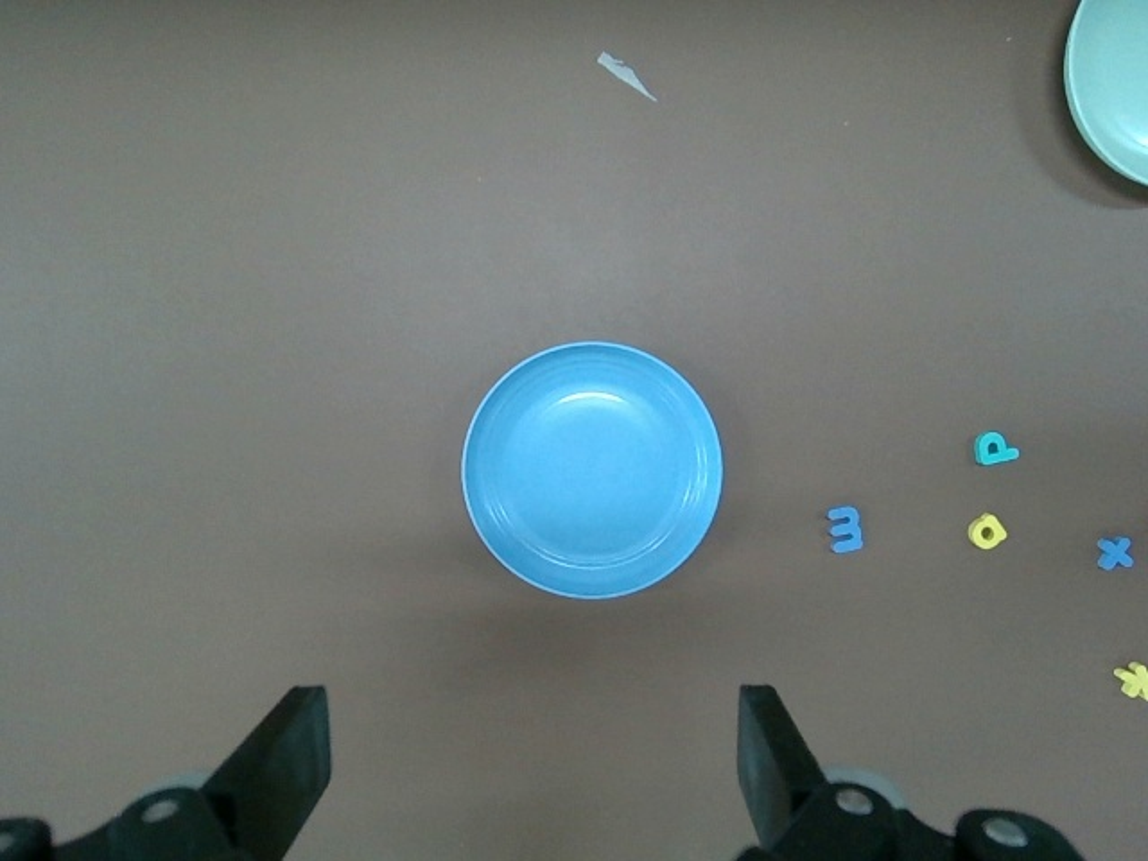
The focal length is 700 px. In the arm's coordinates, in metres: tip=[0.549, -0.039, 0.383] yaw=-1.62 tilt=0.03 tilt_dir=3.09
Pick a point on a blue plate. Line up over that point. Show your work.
Blue plate: pixel (592, 452)
Spot straight below the gripper: (567, 459)
Error right in the image: about 0.020 m
Error up in the image: about 0.005 m
Image right, in the arm's axes = (cos(yaw), sin(yaw)) = (cos(-1.62), sin(-1.62)) = (-0.049, -0.999)
Image up, in the arm's axes = (-sin(yaw), cos(yaw)) = (0.999, -0.049)
Move = error right * image right + error up * image up = 0.020 * (-0.049, -0.999) + 0.005 * (0.999, -0.049) = (0.004, -0.020) m
Goal = tip + move = (0.549, -0.039) + (0.004, -0.020) = (0.553, -0.059) m
Length of the move = sqrt(0.004^2 + (-0.020)^2) = 0.02040 m
Lined up before moving (within 0.02 m)? 0.02040 >= 0.02, so no
